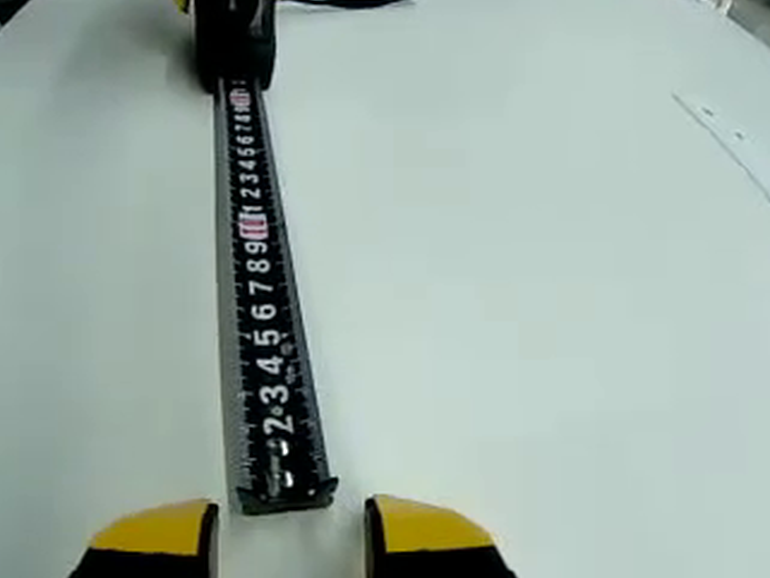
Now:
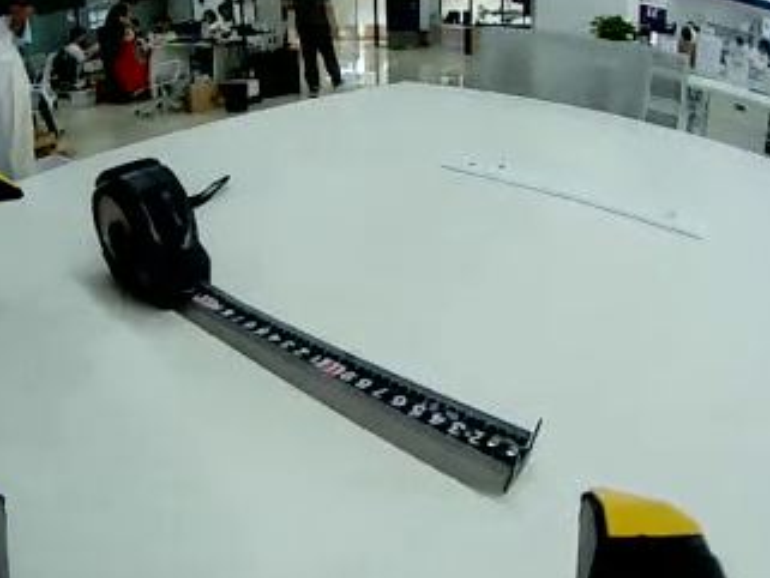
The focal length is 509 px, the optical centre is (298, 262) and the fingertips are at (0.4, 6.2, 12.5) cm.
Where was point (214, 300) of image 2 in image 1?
[247, 101]
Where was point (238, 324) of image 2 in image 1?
[236, 134]
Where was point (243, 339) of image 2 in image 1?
[224, 150]
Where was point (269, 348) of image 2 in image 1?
[230, 173]
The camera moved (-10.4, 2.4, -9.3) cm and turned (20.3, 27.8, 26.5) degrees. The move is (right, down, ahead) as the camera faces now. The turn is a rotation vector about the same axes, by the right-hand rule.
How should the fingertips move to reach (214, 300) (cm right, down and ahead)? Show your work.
Same point in image 1: (247, 101)
Lens distortion: small
Corrected for the turn = (247, 101) rotated by (-20.3, -27.8, -26.5) degrees = (-63, 381)
Parallax in x = -63 - 214 = -277 px
Pixels from centre = -63 - 298 = -361 px
Depth = (focal length · move right - pixels from centre · move ahead) / parallax = (509 · (-10.4) - (-361) · (-9.3)) / (-277) = (-5293.6 - 3357.3) / (-277) = -8650.9 / (-277) = 31.2 cm
Right of the camera = (x - centre x) · depth / focal length = (214 - 298) · 31.2 / 509 = -5.1 cm
Down from the camera = (y - centre y) · depth / focal length = (300 - 262) · 31.2 / 509 = 2.3 cm
From the fingertips = (right, down, depth) - fingertips = (-5.1, 2.3, 31.2) - (0.4, 6.2, 12.5) = (-5.5, -3.9, 18.7) cm
Between the fingers? no
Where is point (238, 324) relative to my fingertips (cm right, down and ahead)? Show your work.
Same point in image 1: (236, 134)
Lens distortion: small
Corrected for the turn = (236, 134) rotated by (-20.3, -27.8, -26.5) degrees = (-65, 423)
Parallax in x = -65 - 238 = -303 px
Pixels from centre = -65 - 298 = -363 px
Depth = (focal length · move right - pixels from centre · move ahead) / parallax = (509 · (-10.4) - (-363) · (-9.3)) / (-303) = (-5293.6 - 3375.9) / (-303) = -8669.5 / (-303) = 28.6 cm
Right of the camera = (x - centre x) · depth / focal length = (238 - 298) · 28.6 / 509 = -3.4 cm
Down from the camera = (y - centre y) · depth / focal length = (324 - 262) · 28.6 / 509 = 3.5 cm
From the fingertips = (right, down, depth) - fingertips = (-3.4, 3.5, 28.6) - (0.4, 6.2, 12.5) = (-3.8, -2.7, 16.1) cm
Between the fingers? no
